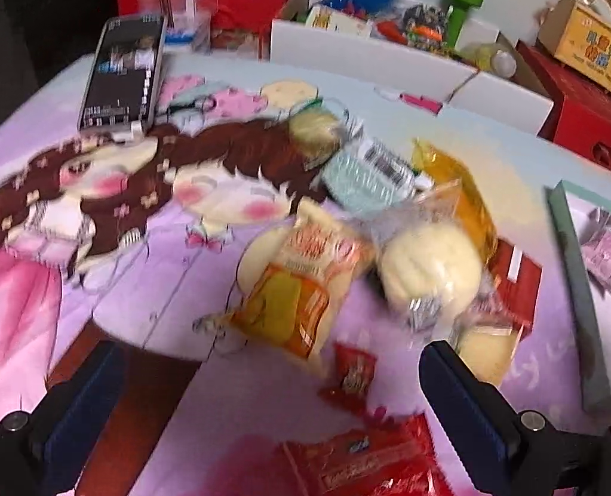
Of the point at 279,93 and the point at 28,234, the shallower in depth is the point at 28,234.
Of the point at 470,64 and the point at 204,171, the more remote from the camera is the point at 470,64.
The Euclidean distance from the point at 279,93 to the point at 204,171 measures fourteen centimetres.
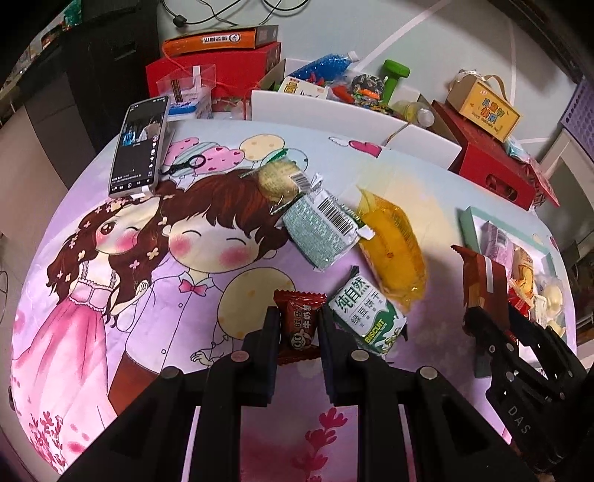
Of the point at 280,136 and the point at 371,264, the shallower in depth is the point at 371,264.
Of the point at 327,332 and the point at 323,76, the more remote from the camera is the point at 323,76.
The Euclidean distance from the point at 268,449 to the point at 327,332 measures thirteen centimetres.
